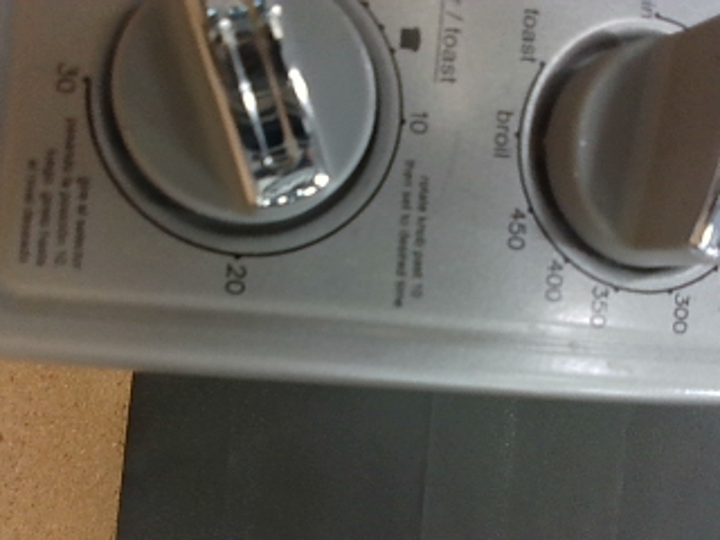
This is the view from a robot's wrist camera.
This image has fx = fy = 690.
Input: Work out which of pixel <228, 241> and pixel <237, 415> is closer to the camera.
Output: pixel <228, 241>
Input: Can you tell how far pixel <79, 165> is from the camera?
Output: ~94 millimetres
Input: Checking: how far is the temperature knob at <642, 147> from pixel <671, 120>?
Output: ~5 millimetres
Input: In this picture, how far from the camera is the temperature knob at <642, 147>?
Output: ~98 millimetres
Input: Say the depth of pixel <671, 120>.
Output: ~95 millimetres
Input: Does pixel <124, 93> sit beyond the 40 millimetres mark from the camera? Answer yes or no.
Output: yes
